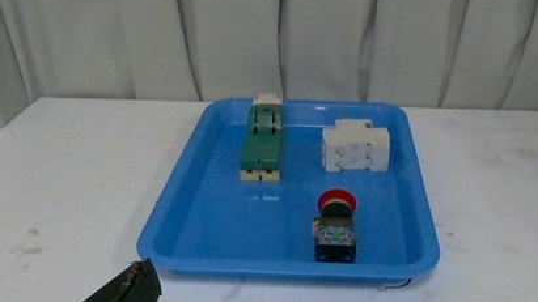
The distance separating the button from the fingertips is 15.0 inches.
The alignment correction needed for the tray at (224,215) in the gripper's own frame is 3.9 inches left and 9.9 inches down.
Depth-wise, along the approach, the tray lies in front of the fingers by 14.1 inches.
